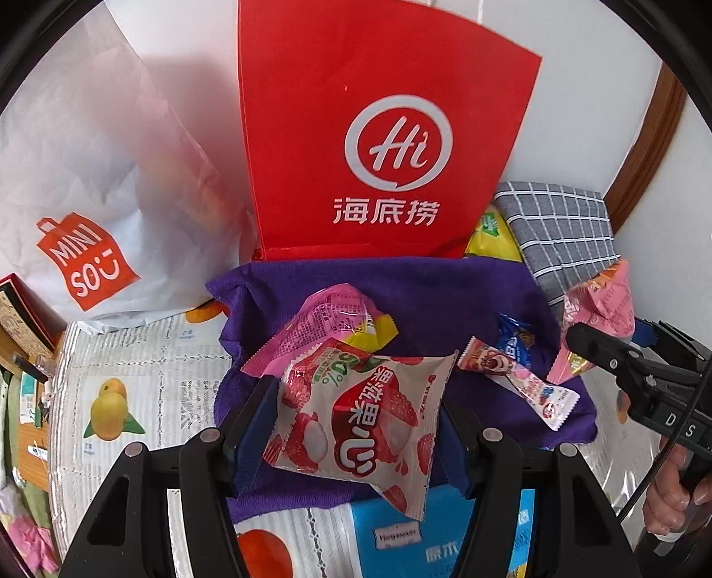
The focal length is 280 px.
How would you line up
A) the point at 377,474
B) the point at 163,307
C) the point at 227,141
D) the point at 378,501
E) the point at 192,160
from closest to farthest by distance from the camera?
1. the point at 377,474
2. the point at 378,501
3. the point at 192,160
4. the point at 163,307
5. the point at 227,141

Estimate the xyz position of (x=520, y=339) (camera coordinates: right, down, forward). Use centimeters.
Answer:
(17.2, 4.9, 25.1)

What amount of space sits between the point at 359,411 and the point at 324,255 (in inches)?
7.60

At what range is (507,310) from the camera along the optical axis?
283 millimetres

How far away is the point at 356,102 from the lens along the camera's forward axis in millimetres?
155

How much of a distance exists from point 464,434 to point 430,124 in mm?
197

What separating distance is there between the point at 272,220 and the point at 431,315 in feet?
0.587

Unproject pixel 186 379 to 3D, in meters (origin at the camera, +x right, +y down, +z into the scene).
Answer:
(-0.151, 0.078, 0.204)

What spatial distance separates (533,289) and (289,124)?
12.06 inches

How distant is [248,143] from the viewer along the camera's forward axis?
0.539ft

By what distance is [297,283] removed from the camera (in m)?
0.262

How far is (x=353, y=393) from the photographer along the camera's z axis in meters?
0.095

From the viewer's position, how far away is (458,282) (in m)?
0.296

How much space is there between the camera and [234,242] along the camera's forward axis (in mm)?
249

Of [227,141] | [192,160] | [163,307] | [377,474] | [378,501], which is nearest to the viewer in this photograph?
[377,474]

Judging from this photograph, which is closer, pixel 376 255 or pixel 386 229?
pixel 386 229

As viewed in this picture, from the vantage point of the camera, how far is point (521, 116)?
171 mm

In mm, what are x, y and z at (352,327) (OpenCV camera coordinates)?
(-2, 25, 184)

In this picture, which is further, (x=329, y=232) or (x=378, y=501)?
(x=329, y=232)

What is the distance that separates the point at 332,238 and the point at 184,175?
0.143 m

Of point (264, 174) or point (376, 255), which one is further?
point (376, 255)

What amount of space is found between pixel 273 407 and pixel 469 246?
296mm

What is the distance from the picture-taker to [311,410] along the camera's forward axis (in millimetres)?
95
